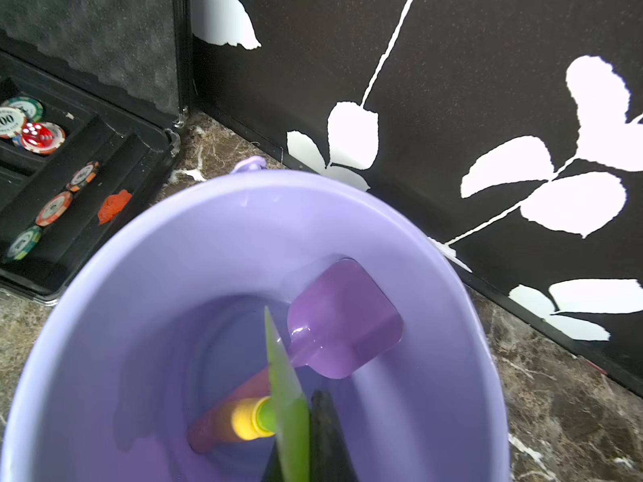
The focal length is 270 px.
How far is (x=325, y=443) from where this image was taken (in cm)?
6.8

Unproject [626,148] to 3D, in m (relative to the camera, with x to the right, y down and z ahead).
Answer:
(0.251, -0.071, 0.240)

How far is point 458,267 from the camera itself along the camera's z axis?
423mm

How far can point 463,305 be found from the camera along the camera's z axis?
156 millimetres

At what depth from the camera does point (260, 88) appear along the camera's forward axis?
351 millimetres

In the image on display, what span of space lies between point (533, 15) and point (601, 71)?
0.210 feet

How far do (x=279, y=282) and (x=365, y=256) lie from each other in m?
0.099

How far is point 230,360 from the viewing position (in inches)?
10.43

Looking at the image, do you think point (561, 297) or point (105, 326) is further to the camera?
point (561, 297)

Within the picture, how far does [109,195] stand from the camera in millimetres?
285

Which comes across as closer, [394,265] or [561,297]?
[394,265]

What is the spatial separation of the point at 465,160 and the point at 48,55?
1.559ft

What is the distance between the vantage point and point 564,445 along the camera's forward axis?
0.342 meters

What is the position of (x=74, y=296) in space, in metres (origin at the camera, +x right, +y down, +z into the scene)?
(-0.101, 0.021, 0.103)

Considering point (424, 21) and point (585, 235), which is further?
point (585, 235)

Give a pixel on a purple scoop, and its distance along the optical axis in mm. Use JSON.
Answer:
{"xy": [340, 321], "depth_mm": 204}

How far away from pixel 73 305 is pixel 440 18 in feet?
0.990

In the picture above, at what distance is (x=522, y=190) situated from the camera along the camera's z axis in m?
0.304
